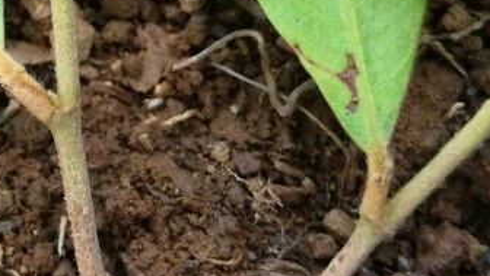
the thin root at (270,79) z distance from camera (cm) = 34
